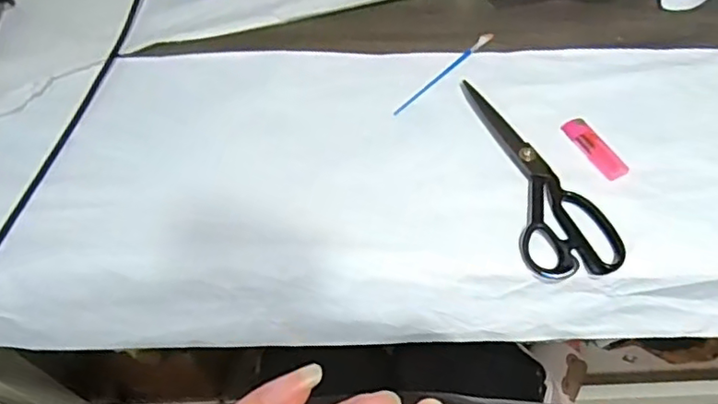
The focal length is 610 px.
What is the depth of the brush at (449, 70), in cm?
65.4
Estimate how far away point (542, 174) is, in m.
0.57
